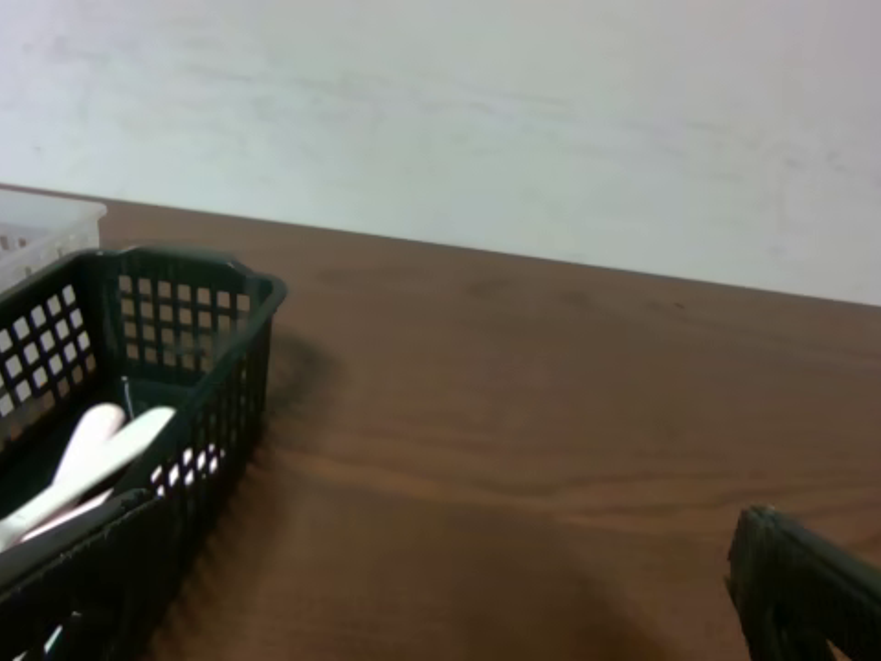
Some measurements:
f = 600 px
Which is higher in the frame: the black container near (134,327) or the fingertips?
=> the black container near (134,327)
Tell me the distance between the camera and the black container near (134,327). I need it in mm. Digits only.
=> 370
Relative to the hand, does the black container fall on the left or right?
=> left
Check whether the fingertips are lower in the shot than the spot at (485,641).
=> no
